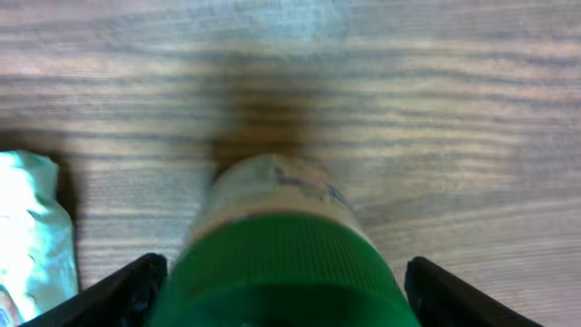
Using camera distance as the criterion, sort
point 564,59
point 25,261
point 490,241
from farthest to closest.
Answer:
1. point 490,241
2. point 564,59
3. point 25,261

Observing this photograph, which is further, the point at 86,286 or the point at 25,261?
the point at 86,286

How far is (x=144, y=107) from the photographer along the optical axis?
0.123 meters

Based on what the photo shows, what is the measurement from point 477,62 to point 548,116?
0.151 feet

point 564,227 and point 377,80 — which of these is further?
point 564,227

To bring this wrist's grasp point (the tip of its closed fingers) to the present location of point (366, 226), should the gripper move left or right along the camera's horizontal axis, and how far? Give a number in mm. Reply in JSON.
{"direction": "right", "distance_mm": 39}

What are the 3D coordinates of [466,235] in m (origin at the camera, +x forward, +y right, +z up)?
(0.152, 0.093, -0.038)

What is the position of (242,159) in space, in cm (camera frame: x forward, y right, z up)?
(13.2, -2.0, 0.1)

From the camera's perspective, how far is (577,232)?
6.14 inches

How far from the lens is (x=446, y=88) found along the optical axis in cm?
12.9

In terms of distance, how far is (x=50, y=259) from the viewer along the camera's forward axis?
12.0cm

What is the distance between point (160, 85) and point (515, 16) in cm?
15.1

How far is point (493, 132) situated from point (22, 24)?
0.203m

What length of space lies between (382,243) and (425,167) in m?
0.044

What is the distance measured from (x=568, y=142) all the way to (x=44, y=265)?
240mm

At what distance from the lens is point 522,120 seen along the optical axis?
0.445 ft

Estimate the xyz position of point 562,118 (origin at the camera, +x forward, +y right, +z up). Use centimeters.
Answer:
(13.7, 12.9, 2.1)

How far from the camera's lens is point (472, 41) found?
0.124 m

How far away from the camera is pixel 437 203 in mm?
145

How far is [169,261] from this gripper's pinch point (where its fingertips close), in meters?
0.078

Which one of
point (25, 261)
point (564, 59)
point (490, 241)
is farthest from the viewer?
point (490, 241)

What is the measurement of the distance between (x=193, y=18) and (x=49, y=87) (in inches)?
2.58

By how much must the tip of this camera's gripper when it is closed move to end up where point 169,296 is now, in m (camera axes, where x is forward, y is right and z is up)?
(-0.030, -0.026, 0.005)

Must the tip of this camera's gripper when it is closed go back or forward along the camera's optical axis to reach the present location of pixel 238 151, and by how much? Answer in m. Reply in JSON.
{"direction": "forward", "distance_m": 0.036}

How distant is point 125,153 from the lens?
0.421 feet

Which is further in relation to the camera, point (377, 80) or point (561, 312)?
point (561, 312)

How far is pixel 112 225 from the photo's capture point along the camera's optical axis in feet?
0.451
